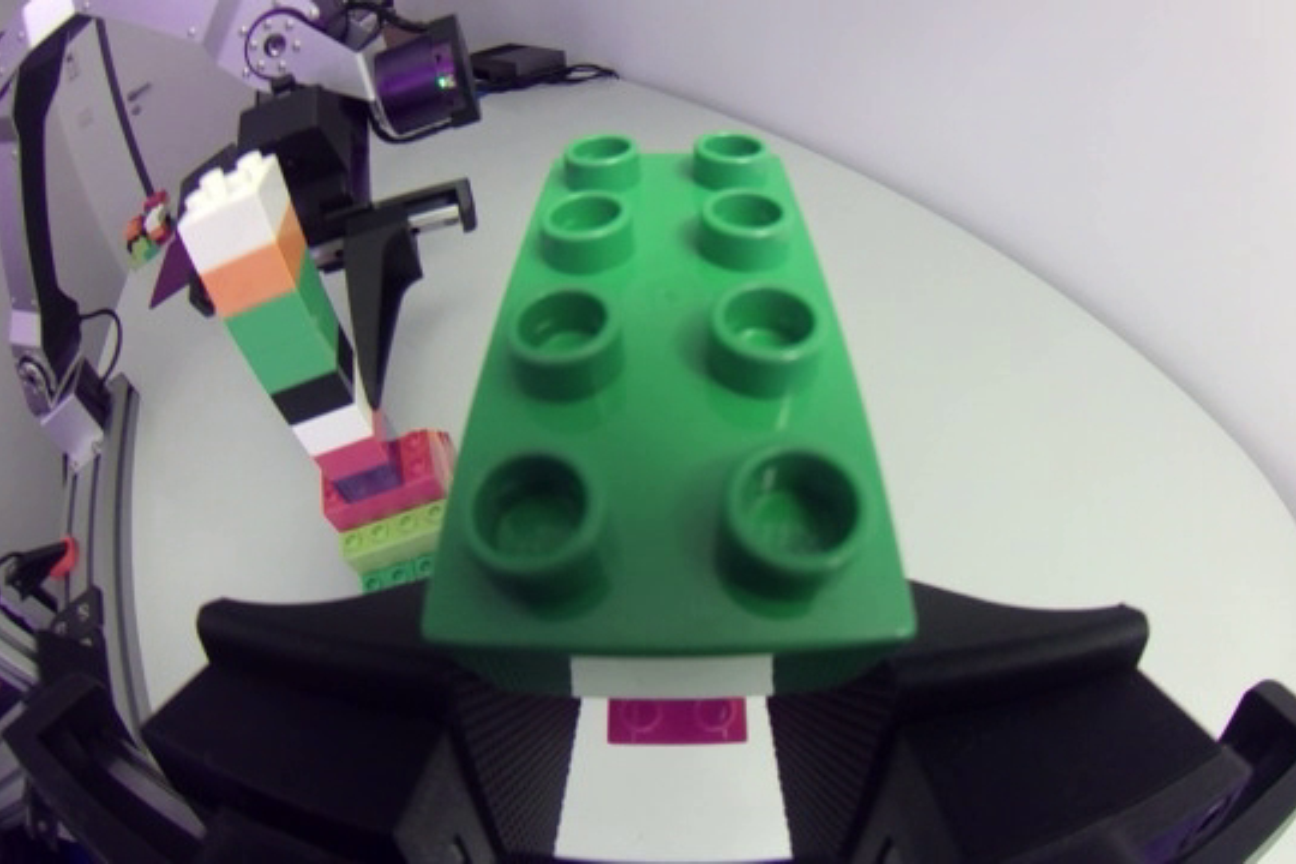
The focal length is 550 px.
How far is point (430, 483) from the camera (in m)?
0.233
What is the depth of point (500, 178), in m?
0.604
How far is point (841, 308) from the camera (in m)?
0.435
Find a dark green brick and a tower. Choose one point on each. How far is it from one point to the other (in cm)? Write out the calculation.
Dark green brick: at (682, 409), depth: about 6.2 cm
Tower: at (284, 298), depth: about 14.2 cm
Difference across the image: about 13.5 cm
Depth difference = 14.2 - 6.2 = 8.0 cm
Total distance = sqrt(difference across the image^2 + depth difference^2) = sqrt(13.5^2 + 8.0^2) = 15.7 cm
